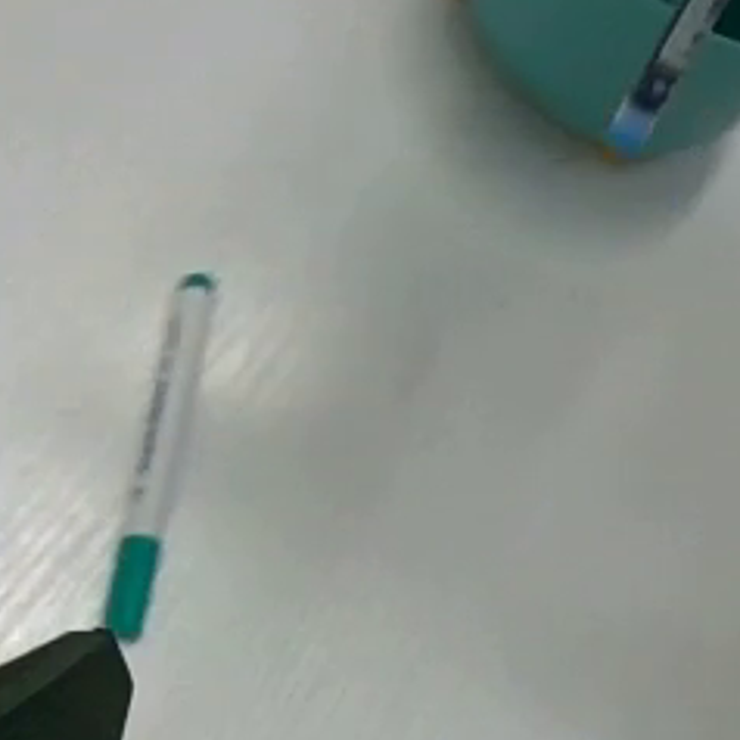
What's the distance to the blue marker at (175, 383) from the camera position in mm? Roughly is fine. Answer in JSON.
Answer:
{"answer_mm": 391}
